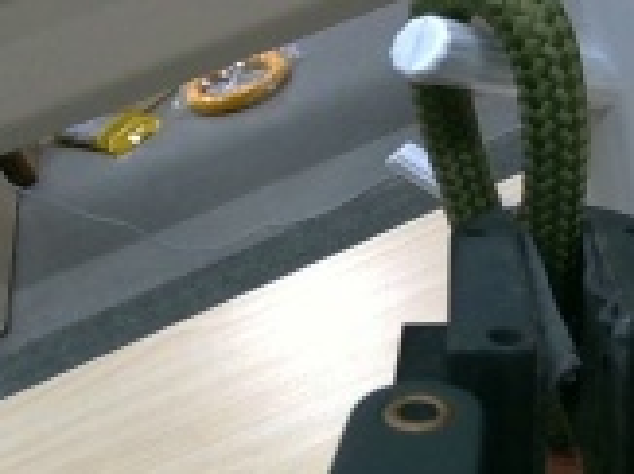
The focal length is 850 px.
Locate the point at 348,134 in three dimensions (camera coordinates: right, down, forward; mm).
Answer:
(74, -229, 1894)

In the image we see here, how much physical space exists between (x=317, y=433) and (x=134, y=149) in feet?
6.160

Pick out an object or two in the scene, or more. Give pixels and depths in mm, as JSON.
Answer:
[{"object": "short peg", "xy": [433, 48], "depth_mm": 98}]

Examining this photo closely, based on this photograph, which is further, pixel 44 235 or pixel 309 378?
pixel 44 235

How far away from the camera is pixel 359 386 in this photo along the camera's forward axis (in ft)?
1.184

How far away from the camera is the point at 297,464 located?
0.339m

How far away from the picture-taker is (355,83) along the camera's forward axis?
2087mm

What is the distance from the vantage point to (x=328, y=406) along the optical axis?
358 mm

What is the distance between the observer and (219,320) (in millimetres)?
431

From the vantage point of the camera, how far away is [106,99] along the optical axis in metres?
1.537

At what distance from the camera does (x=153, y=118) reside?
7.285 feet

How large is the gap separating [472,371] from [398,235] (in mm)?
363

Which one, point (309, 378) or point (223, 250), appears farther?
point (223, 250)

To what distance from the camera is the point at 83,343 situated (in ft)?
5.157

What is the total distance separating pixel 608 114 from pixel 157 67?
4.830 feet

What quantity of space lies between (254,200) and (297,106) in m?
0.383

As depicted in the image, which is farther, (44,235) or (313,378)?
(44,235)

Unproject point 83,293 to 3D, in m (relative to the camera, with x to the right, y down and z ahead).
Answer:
(-0.426, 0.105, 1.703)
